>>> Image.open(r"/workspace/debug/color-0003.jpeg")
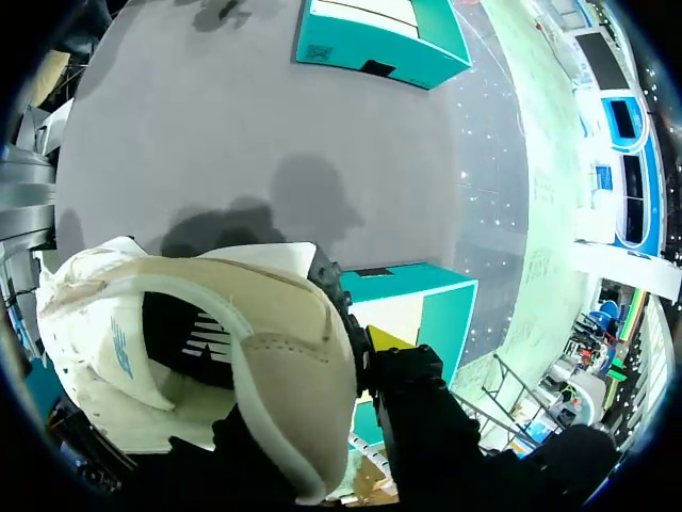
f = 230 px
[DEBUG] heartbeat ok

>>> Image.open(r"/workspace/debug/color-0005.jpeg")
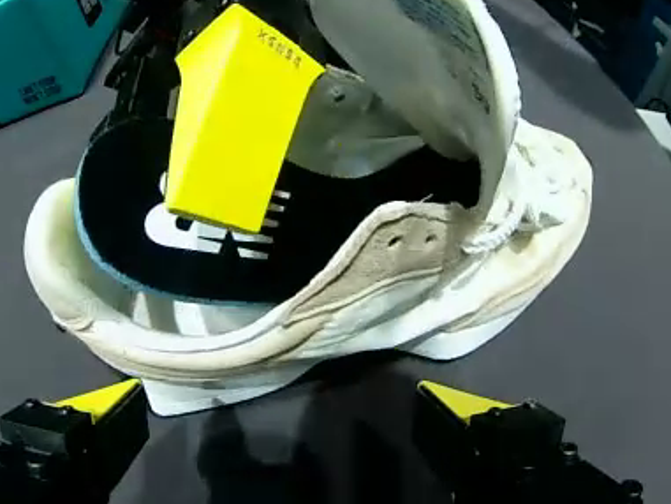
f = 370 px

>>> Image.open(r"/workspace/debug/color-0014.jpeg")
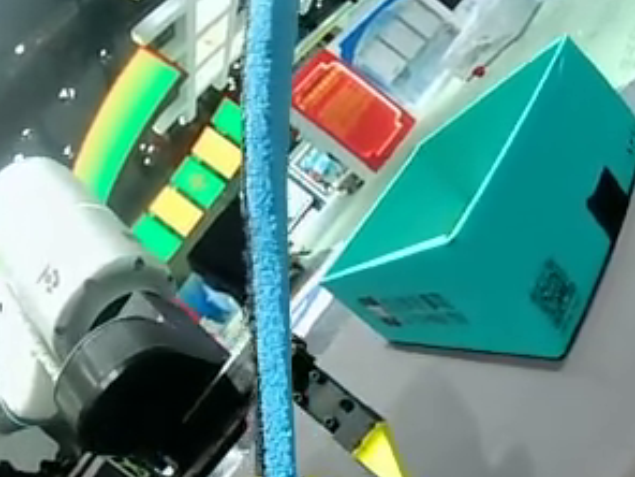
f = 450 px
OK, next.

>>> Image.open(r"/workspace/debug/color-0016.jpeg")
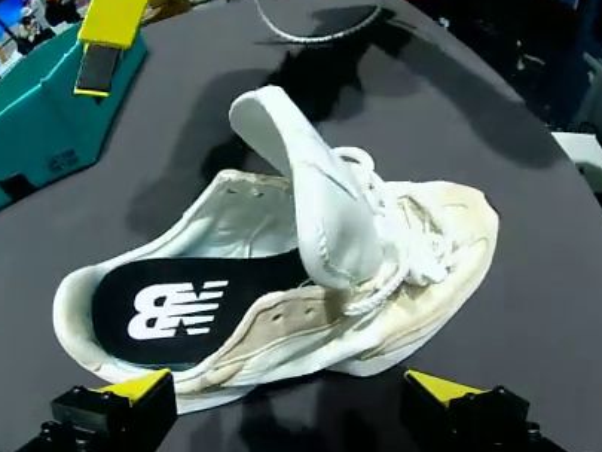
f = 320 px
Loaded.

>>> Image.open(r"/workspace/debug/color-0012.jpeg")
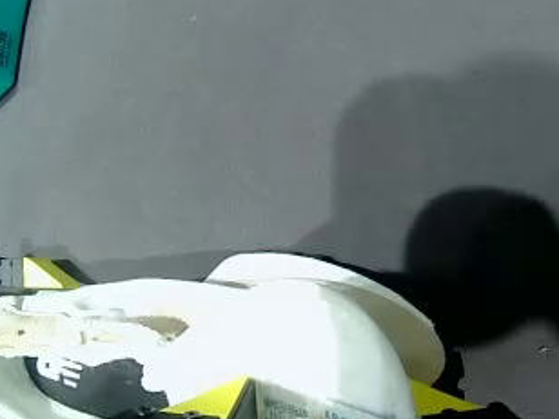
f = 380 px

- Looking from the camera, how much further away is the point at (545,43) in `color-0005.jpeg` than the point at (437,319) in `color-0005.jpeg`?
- 20.2 cm
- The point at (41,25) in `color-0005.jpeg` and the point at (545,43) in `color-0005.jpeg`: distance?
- 54.1 cm
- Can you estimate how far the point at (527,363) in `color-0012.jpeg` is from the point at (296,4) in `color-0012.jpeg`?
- 21.4 cm
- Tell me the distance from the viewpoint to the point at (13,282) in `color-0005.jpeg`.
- 19.8 cm
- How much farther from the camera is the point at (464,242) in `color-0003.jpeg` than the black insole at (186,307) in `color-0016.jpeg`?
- 33.9 cm
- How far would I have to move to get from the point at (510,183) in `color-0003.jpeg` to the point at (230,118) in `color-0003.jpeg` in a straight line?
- 72.5 cm
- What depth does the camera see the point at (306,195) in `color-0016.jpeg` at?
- 7.5 cm
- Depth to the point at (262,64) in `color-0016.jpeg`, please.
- 42.8 cm
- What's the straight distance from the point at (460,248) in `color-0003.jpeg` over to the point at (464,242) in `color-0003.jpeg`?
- 2.0 cm
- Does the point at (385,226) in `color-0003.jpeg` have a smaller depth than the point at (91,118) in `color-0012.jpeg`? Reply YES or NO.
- NO
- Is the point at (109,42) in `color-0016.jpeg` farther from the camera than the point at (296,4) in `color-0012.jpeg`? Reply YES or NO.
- NO
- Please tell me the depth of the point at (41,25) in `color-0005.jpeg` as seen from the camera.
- 21.1 cm
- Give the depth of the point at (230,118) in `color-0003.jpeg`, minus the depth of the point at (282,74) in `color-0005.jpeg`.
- 22.0 cm
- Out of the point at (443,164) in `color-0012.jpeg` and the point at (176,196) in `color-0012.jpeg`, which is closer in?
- the point at (443,164) in `color-0012.jpeg`
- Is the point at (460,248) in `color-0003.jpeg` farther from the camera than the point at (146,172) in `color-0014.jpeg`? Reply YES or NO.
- NO
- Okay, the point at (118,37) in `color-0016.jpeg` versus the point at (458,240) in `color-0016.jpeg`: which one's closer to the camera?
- the point at (118,37) in `color-0016.jpeg`
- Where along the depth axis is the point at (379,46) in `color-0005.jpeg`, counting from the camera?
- 10.7 cm
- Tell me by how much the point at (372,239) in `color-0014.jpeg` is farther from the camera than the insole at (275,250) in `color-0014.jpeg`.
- 60.7 cm
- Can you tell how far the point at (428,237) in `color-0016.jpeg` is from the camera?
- 15.7 cm
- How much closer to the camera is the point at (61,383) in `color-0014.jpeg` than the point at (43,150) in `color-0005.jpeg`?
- 8.2 cm
